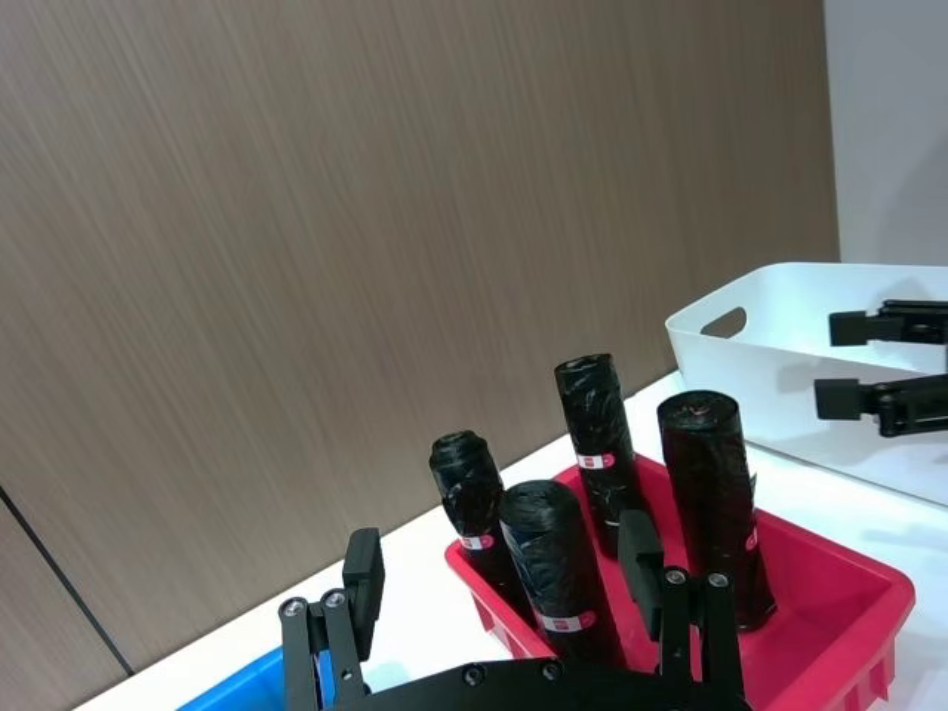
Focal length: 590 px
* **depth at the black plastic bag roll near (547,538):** 0.294m.
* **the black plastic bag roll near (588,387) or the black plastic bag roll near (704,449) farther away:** The black plastic bag roll near (588,387).
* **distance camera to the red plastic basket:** 0.349m.
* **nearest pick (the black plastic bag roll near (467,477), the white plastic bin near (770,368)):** The black plastic bag roll.
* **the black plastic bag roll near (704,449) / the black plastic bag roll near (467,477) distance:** 0.149m.
